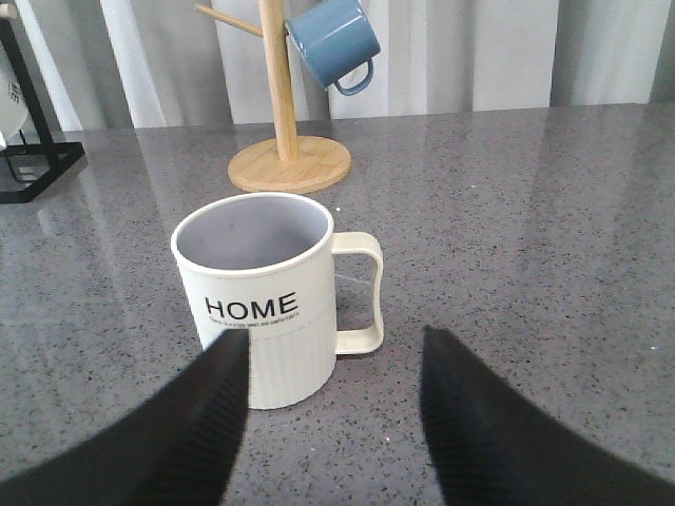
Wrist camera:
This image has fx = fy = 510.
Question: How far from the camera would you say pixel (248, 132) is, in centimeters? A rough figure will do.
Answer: 65

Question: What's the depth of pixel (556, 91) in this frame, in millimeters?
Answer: 660

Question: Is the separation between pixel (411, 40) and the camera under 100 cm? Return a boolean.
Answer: True

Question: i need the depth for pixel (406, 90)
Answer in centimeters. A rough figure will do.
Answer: 66

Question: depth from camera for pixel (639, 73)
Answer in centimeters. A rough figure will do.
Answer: 64

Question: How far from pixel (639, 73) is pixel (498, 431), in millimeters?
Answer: 697

